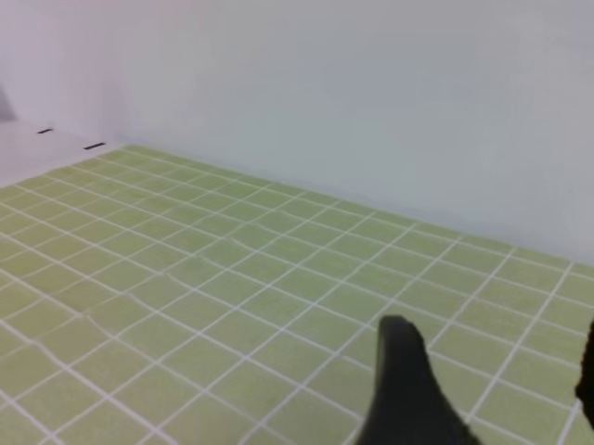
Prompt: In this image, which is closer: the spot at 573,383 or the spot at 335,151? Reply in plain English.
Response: The spot at 573,383, it seems.

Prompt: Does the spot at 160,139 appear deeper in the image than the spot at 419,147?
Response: Yes.

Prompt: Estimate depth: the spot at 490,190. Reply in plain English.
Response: 51.7 cm, roughly.

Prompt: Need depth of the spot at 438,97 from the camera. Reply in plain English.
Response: 51.2 cm, roughly.

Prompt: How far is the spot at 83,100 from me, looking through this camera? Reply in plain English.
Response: It's roughly 88.5 cm from the lens.

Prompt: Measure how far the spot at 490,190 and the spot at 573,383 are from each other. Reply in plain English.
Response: That's roughly 21.2 cm.

